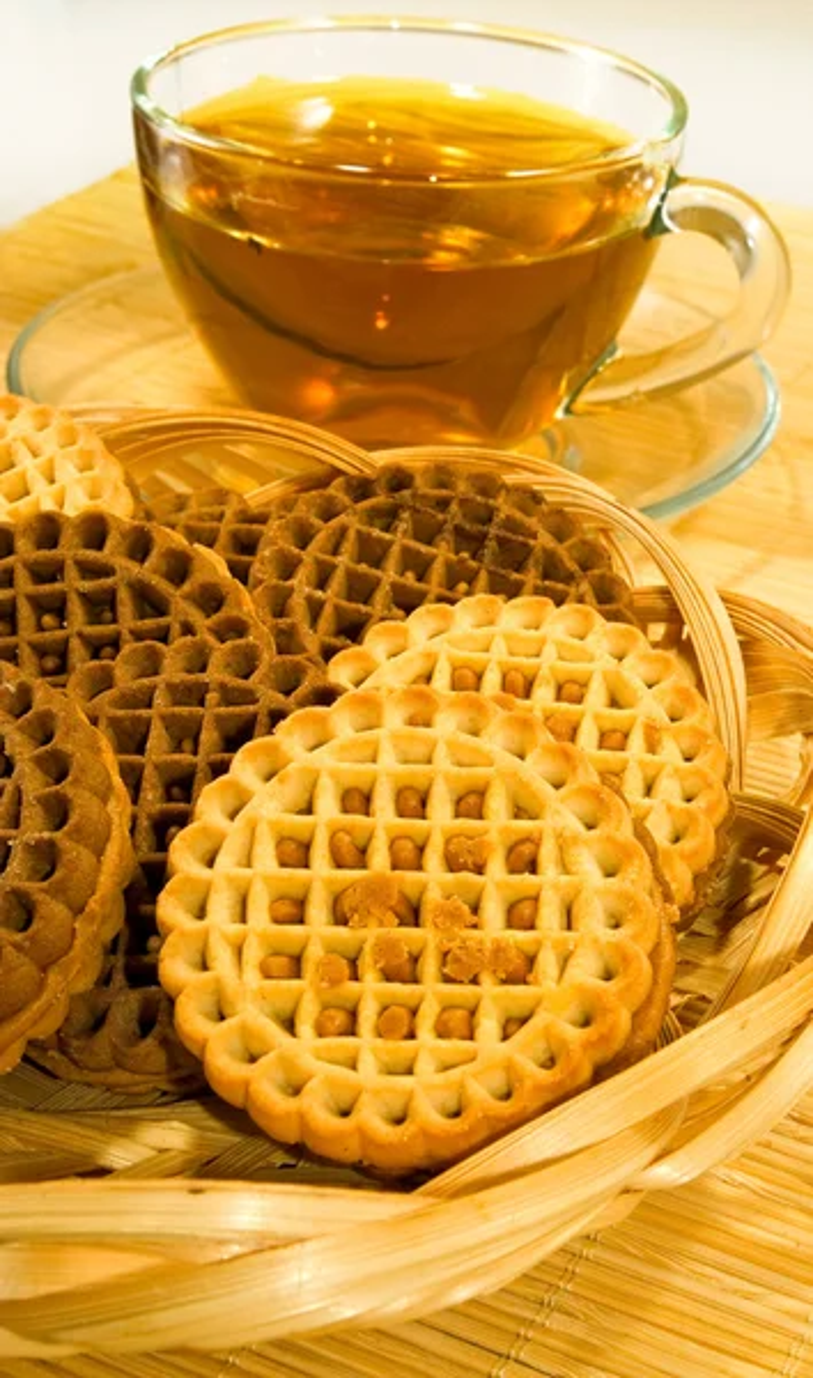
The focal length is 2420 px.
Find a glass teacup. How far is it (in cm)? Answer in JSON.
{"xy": [432, 221], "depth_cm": 38.9}
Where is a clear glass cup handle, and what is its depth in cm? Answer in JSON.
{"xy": [717, 334], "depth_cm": 42.0}
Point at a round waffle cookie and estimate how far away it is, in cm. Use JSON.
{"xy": [412, 926], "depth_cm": 31.0}
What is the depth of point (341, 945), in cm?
30.9
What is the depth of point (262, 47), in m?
0.458
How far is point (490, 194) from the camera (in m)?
0.386
